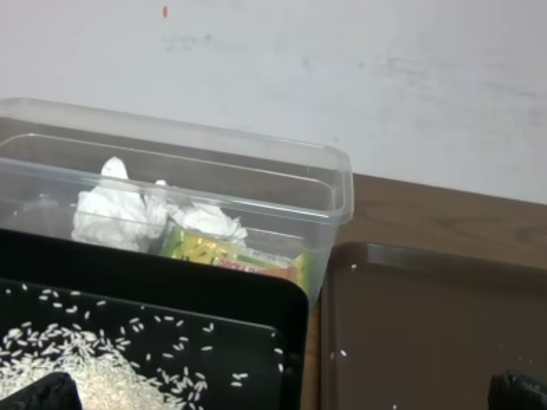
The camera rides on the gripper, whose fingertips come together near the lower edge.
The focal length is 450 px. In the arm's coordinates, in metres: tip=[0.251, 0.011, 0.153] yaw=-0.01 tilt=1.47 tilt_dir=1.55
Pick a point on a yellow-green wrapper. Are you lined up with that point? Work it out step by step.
Yellow-green wrapper: at (211, 247)
Going straight down, the gripper lands: below the image
Gap right in the image ≈ -0.034 m
Gap up in the image ≈ 0.208 m
Image right, in the arm's axes = (cos(yaw), sin(yaw)) = (cos(-0.01), sin(-0.01)) = (1.000, -0.010)
Image up, in the arm's axes = (-sin(yaw), cos(yaw)) = (0.010, 1.000)
Move = gap right × image right + gap up × image up = -0.034 × (1.000, -0.010) + 0.208 × (0.010, 1.000) = (-0.032, 0.208) m
New position = tip + move = (0.251, 0.011) + (-0.032, 0.208) = (0.219, 0.219) m
Length of the move = √((-0.032)² + 0.208²) = 0.210 m
Lined up (within 0.02 m)? 0.210 ≥ 0.02, so no
